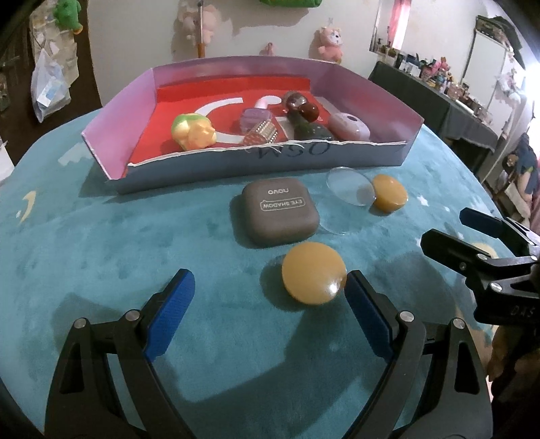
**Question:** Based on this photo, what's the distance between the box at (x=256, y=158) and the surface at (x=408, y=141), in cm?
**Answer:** approx. 16.5 centimetres

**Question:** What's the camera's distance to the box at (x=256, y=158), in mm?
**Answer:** approx. 152 millimetres

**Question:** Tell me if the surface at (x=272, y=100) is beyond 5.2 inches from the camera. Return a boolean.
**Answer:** true

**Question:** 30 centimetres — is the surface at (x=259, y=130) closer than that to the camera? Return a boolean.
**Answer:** true

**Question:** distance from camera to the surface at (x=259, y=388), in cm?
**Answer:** approx. 8.2 centimetres

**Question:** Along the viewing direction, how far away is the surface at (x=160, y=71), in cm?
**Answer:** approx. 23.4 centimetres

